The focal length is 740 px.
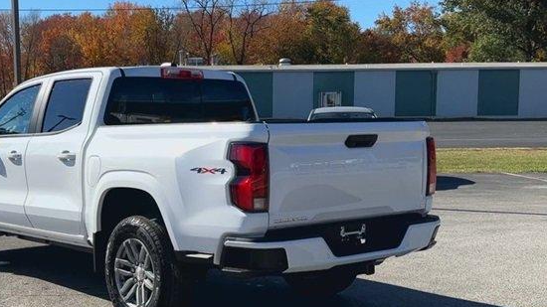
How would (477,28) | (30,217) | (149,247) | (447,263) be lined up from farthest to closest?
1. (477,28)
2. (447,263)
3. (30,217)
4. (149,247)

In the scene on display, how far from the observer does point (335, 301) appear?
6533 millimetres

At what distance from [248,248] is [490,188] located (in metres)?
11.5

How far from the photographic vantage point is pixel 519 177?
1744 centimetres

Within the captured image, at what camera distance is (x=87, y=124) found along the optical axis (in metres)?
5.97

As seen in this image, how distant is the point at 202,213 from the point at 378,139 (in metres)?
1.37

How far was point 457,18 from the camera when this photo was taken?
73.7 m

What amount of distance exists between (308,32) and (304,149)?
75.3 meters

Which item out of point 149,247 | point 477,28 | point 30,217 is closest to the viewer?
point 149,247

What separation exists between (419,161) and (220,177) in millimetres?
1676

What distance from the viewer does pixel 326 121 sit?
5.15 m

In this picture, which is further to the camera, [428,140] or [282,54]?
[282,54]

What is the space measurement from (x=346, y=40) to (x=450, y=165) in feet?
195

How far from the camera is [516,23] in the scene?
67.9 m

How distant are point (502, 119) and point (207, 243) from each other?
45721mm

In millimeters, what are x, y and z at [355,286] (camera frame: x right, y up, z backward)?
(771, -1265, -7117)

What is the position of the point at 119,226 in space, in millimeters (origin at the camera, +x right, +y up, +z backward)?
(-1140, -538, -5436)

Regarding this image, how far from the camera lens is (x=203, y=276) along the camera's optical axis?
541 centimetres

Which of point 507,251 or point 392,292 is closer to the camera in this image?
point 392,292

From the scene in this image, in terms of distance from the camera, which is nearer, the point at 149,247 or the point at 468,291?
the point at 149,247

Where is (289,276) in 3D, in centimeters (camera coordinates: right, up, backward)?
(13, -99, -596)

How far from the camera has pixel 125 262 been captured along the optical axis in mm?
5457

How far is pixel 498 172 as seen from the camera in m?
18.7
